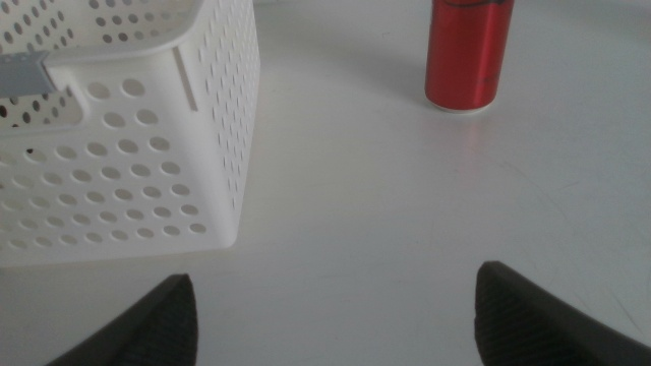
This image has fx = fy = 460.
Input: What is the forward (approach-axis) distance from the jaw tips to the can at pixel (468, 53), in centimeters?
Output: Something like 24.2 cm.
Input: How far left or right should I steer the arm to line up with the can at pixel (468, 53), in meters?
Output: About 0.099 m to the right, I think.
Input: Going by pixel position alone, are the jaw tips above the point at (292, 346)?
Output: Yes.
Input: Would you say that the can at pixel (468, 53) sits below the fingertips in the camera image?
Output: No.
